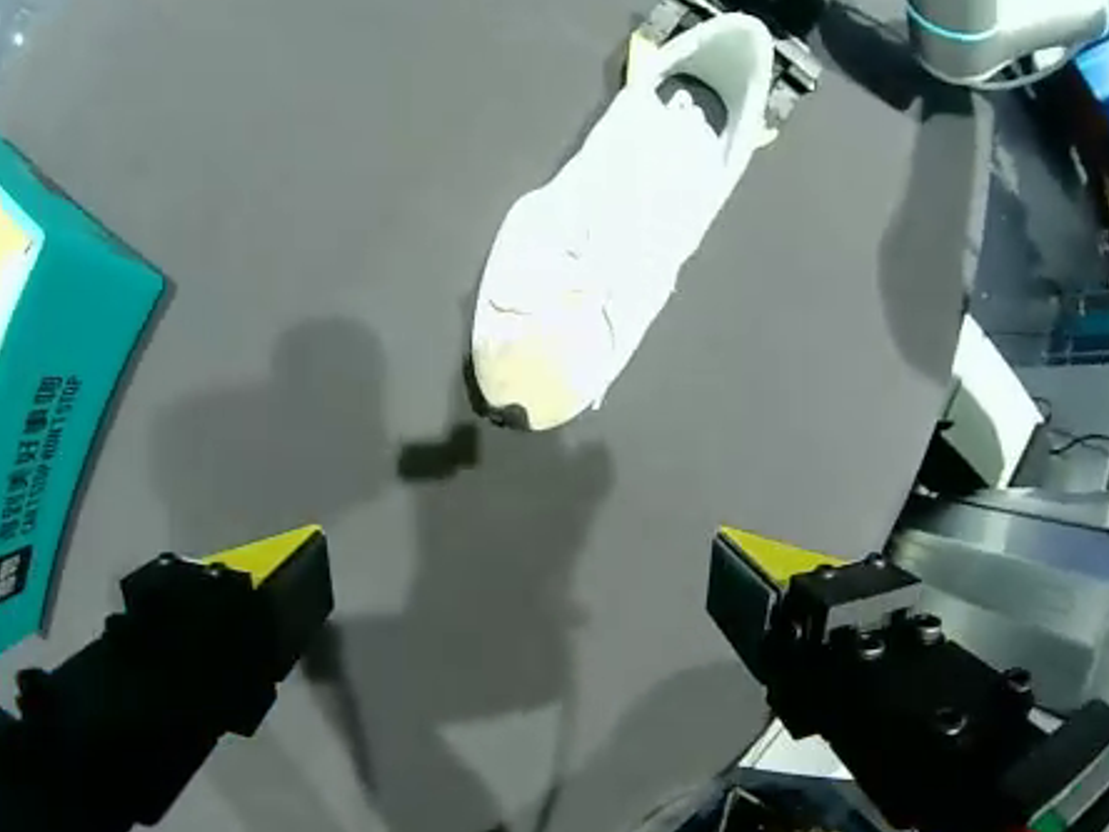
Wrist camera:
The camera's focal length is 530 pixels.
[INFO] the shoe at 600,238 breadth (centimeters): 9.1
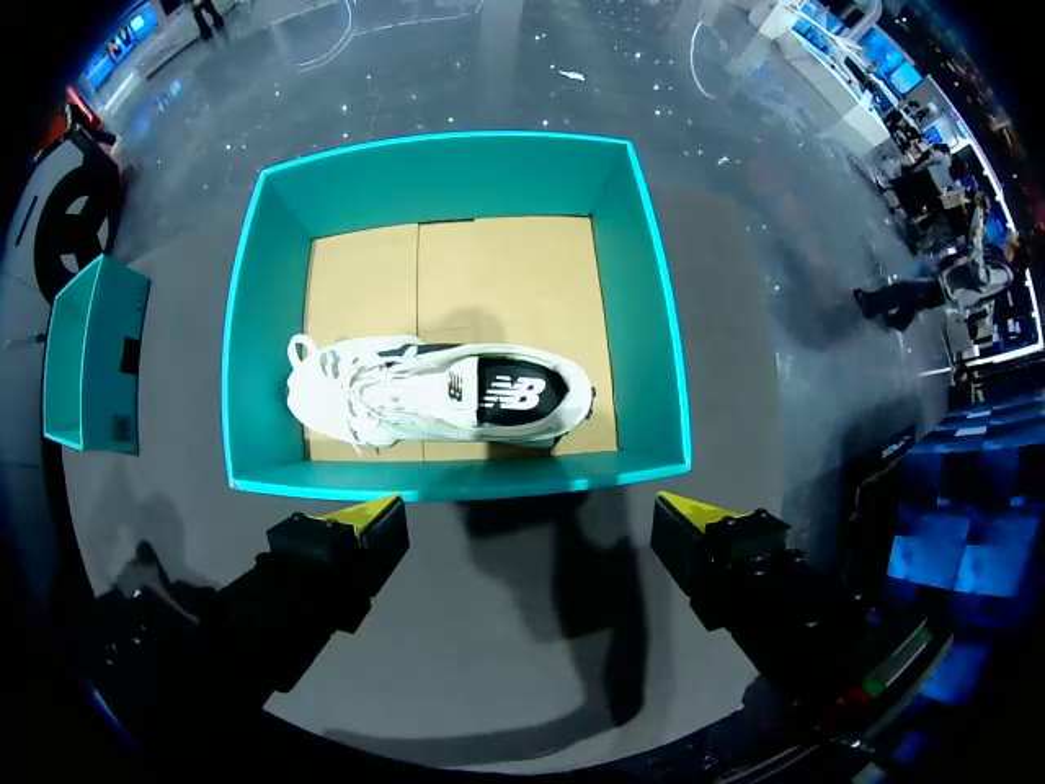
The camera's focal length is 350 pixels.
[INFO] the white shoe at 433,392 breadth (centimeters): 7.6
